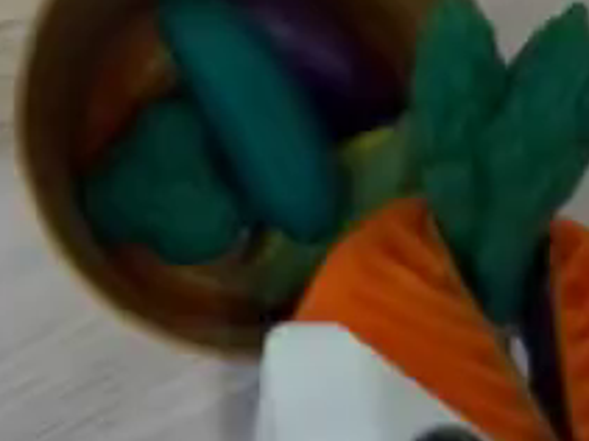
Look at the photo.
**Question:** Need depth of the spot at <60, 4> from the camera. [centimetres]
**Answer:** Roughly 30.0 cm from the viewpoint.

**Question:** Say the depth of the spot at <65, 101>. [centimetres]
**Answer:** 34.1 cm, roughly.

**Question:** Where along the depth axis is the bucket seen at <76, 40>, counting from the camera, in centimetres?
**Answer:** About 33.0 cm.

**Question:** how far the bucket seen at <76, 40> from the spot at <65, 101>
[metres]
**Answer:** ~0.023 m

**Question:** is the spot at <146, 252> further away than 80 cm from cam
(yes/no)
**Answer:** No.

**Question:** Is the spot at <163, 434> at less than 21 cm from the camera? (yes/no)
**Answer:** No.

